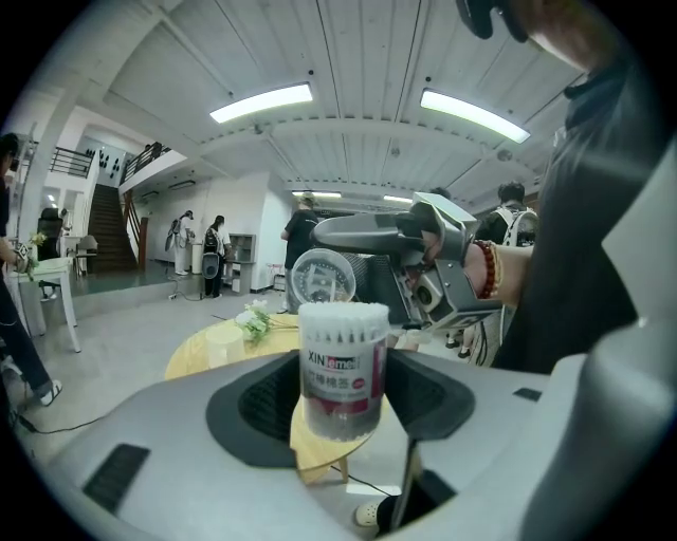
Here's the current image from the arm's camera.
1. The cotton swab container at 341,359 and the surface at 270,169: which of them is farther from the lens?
The surface at 270,169.
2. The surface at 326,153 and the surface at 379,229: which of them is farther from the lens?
The surface at 326,153.
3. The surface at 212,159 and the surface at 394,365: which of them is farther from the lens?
The surface at 212,159.
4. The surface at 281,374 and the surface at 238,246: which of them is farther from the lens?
The surface at 238,246.
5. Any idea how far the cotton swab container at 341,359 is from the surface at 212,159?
Roughly 4.20 metres.
